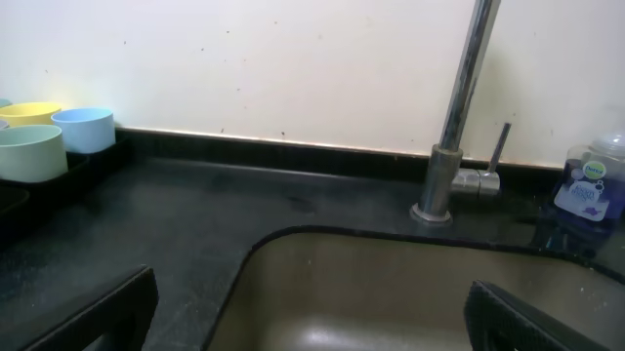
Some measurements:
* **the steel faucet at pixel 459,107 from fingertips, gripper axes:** Right 6.7 inches / down 1.2 inches / forward 11.9 inches.
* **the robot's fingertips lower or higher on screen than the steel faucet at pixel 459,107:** Lower.
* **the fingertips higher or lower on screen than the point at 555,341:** Higher.
